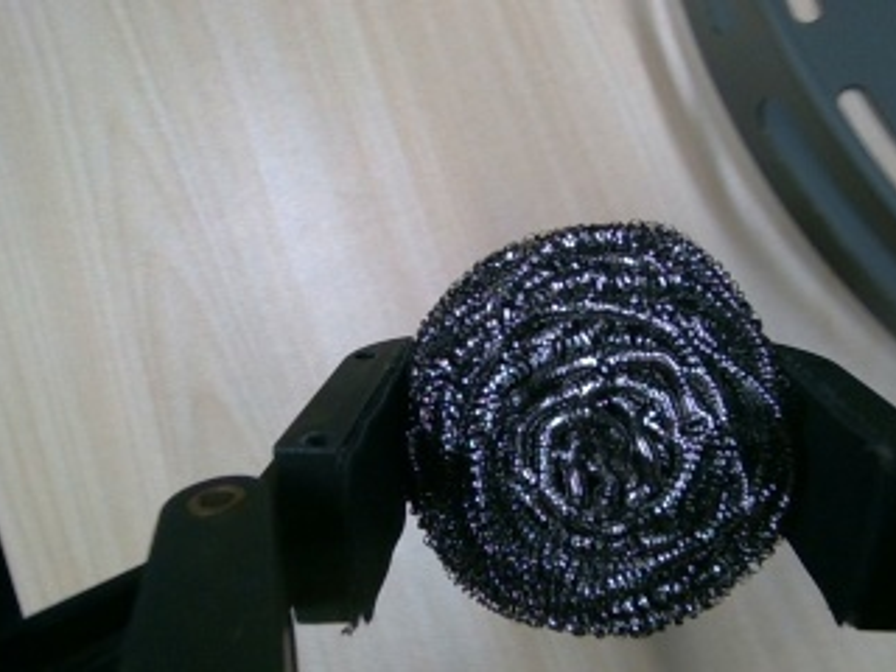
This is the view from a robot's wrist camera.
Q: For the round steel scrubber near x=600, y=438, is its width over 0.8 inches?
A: yes
